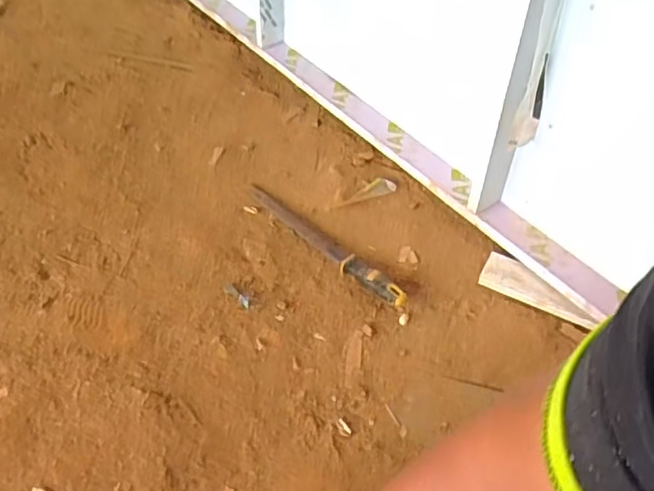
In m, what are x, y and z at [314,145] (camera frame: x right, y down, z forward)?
(-0.023, -0.183, 1.120)

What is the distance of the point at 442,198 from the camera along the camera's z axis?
102.2cm

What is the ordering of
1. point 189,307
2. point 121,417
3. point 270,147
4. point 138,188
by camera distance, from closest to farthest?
1. point 121,417
2. point 189,307
3. point 138,188
4. point 270,147

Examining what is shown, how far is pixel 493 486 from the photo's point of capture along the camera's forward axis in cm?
33.5

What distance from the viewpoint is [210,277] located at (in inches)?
34.95

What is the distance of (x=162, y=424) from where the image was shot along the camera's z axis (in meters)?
0.74

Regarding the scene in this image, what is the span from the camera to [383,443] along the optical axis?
2.481 feet

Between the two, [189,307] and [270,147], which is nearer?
[189,307]

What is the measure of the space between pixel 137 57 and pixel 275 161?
0.42m

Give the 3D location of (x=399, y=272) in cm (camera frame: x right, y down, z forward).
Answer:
(11.3, 4.2, 94.3)

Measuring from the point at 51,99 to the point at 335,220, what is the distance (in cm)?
60.4

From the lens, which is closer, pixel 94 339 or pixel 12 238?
pixel 94 339

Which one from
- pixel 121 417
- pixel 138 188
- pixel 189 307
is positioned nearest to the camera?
pixel 121 417

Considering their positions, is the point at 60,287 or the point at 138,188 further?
the point at 138,188

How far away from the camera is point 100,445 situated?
0.71 meters

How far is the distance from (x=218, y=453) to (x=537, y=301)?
505 mm

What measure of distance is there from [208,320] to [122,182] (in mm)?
327

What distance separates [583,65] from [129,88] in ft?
2.67

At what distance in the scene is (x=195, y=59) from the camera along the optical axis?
128.1 centimetres

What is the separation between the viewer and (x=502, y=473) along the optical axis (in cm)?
33.4

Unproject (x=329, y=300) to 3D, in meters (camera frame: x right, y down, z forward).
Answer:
(0.004, 0.080, 0.891)

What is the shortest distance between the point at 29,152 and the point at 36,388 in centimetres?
47.3

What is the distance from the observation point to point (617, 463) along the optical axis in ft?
0.74
